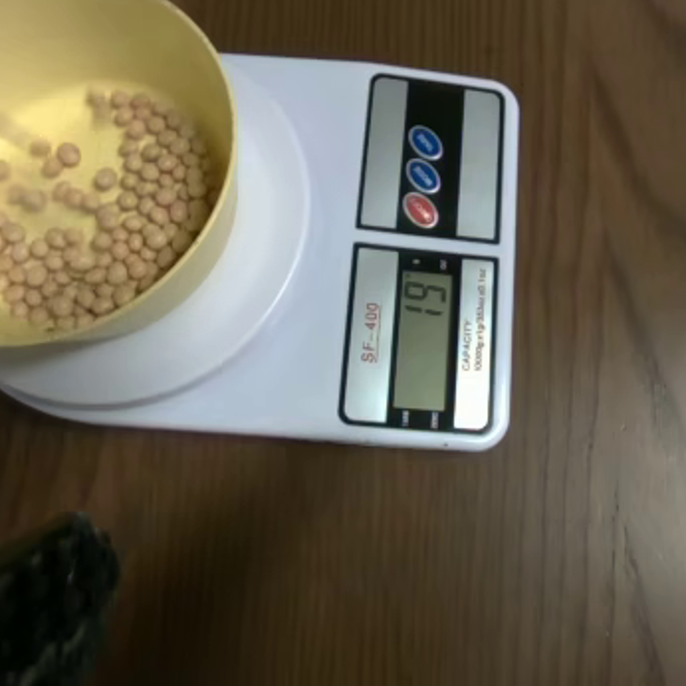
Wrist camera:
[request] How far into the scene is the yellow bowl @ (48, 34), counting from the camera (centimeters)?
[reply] 21.5 centimeters
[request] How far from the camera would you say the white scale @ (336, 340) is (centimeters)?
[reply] 23.6 centimeters
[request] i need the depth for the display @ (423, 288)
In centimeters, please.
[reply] 24.4 centimeters
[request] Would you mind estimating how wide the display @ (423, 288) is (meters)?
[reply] 0.018 meters
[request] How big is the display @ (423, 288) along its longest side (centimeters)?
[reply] 5.1 centimeters
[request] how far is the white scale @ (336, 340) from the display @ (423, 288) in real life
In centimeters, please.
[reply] 3.8 centimeters
